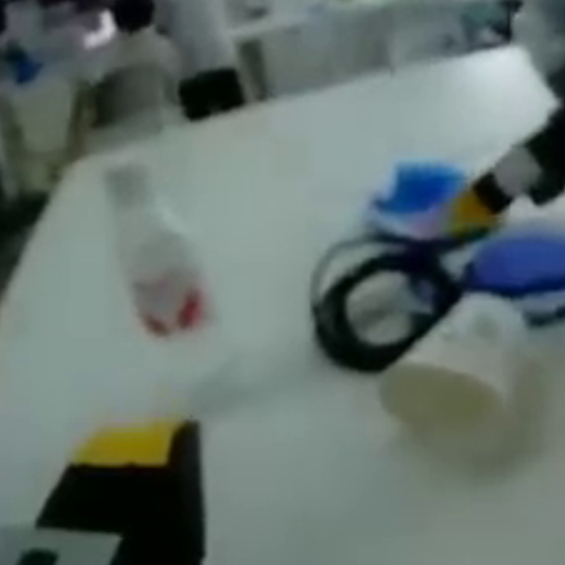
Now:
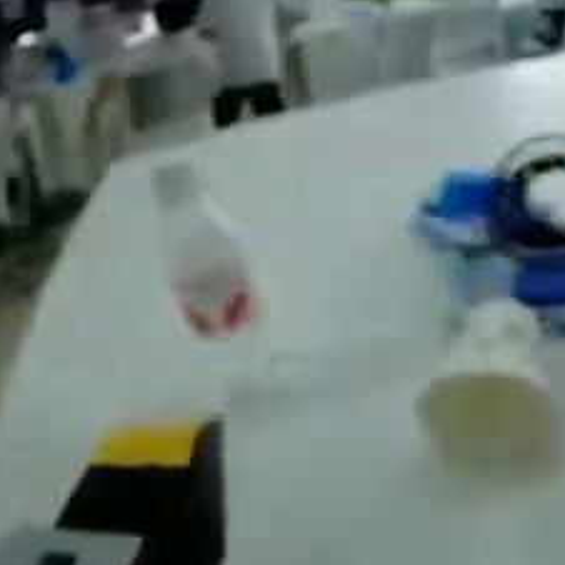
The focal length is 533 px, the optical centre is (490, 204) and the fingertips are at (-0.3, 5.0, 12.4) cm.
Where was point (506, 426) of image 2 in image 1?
[484, 417]
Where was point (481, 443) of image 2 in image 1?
[459, 434]
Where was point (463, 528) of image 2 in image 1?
[442, 517]
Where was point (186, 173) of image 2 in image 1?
[140, 174]
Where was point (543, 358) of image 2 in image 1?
[519, 351]
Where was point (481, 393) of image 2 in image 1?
[457, 386]
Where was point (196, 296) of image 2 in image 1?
[152, 296]
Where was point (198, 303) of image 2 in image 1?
[154, 304]
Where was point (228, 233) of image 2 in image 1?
[183, 233]
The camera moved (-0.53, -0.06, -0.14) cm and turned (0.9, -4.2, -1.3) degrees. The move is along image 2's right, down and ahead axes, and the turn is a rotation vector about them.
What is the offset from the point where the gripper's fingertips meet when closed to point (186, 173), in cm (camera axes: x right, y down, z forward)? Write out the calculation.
Match in image 1: (140, 174)
Lens distortion: too large to triangulate
Depth by eye ≈ 28.4 cm
Right of the camera ≈ -18.4 cm
Down from the camera ≈ -1.8 cm
From the fingertips = (right, down, depth) - fingertips = (-18.4, -1.8, 28.4) - (-0.3, 5.0, 12.4) = (-18.1, -6.8, 16.0) cm
Is that point where the fingertips would close? no
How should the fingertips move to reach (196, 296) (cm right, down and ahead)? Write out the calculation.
Match in image 1: (152, 296)
Lens distortion: too large to triangulate
Depth by eye ≈ 29.3 cm
Right of the camera ≈ -18.4 cm
Down from the camera ≈ 5.8 cm
From the fingertips = (right, down, depth) - fingertips = (-18.4, 5.8, 29.3) - (-0.3, 5.0, 12.4) = (-18.1, 0.8, 16.9) cm
Is that point where the fingertips would close? no
